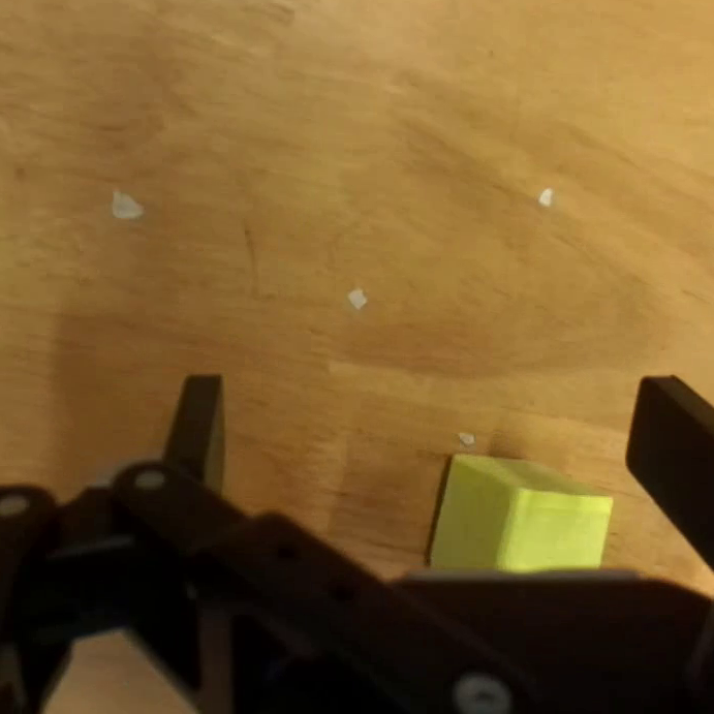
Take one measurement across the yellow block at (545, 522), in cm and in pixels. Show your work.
Actual span ≈ 4.4 cm
Opposite edges: (440, 509), (607, 530)
Span in the image = √((607 − 440)² + (530 − 509)²) = 168 px
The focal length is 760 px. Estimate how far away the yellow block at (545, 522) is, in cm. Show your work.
Distance = focal length × actual span ÷ span in the image = 760 × 4.4 ÷ 168 = 19.9 cm
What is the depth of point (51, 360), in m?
0.19
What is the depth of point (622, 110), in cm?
21.7
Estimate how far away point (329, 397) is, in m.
0.21
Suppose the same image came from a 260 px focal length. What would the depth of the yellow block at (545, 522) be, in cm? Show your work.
Distance = focal length × actual span ÷ span in the image = 260 × 4.4 ÷ 168 = 6.8 cm
